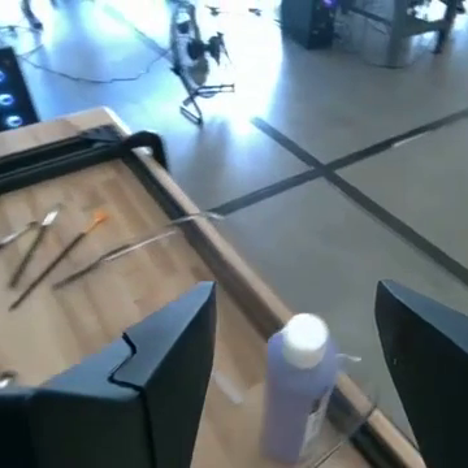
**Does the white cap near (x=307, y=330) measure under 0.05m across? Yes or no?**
Yes.

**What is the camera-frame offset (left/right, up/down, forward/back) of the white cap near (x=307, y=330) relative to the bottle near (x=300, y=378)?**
Right by 0.004m, up by 0.031m, back by 0.001m.

